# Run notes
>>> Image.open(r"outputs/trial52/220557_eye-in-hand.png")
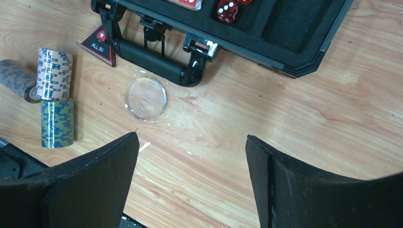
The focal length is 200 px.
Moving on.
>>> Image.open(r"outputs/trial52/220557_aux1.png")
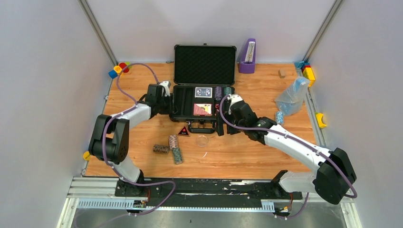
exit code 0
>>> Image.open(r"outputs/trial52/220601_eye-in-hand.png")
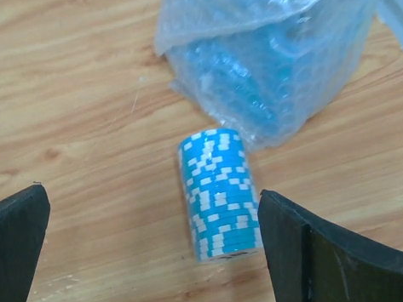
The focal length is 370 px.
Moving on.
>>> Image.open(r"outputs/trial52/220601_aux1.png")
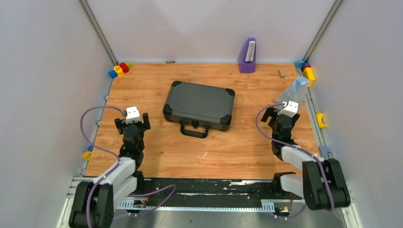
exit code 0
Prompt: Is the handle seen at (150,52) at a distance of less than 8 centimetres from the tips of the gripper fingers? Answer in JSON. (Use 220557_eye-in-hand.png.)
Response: {"result": false}

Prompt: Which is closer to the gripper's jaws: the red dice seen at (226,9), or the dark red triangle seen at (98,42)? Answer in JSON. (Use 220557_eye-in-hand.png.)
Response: {"result": "red dice"}

